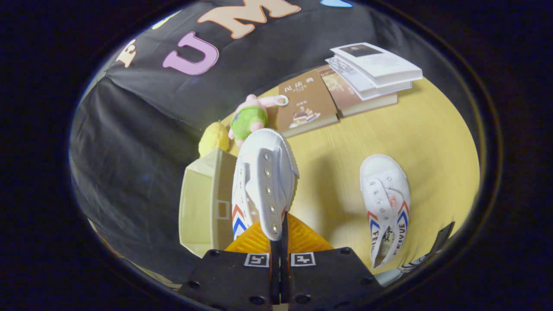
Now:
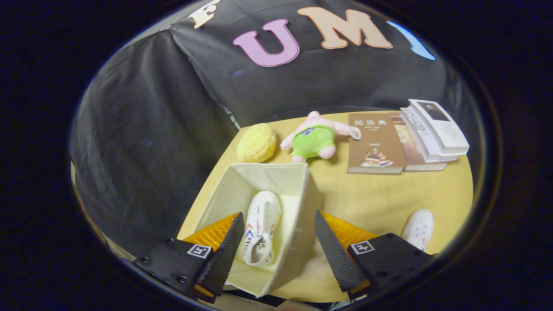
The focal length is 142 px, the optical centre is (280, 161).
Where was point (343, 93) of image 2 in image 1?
[274, 68]
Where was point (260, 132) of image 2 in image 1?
[210, 131]
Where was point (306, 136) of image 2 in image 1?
[237, 121]
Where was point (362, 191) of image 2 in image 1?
[301, 152]
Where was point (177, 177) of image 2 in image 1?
[172, 193]
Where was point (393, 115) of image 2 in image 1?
[321, 69]
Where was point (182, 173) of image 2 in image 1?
[174, 189]
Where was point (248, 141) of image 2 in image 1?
[203, 142]
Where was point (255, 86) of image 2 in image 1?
[198, 94]
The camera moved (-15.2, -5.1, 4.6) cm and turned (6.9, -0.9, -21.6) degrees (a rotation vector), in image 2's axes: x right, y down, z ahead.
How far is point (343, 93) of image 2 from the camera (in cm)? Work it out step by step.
Same point in image 1: (274, 68)
Lens distortion: too large to triangulate
Depth by eye ≈ 58.2 cm
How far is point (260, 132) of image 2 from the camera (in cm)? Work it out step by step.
Same point in image 1: (210, 131)
Lens distortion: too large to triangulate
Depth by eye ≈ 51.7 cm
